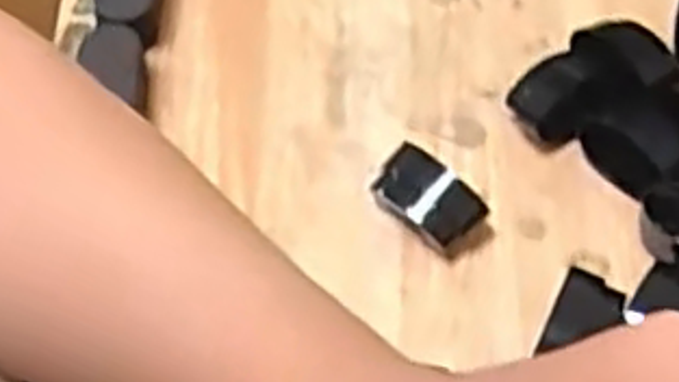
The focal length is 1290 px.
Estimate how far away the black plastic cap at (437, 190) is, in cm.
37.0
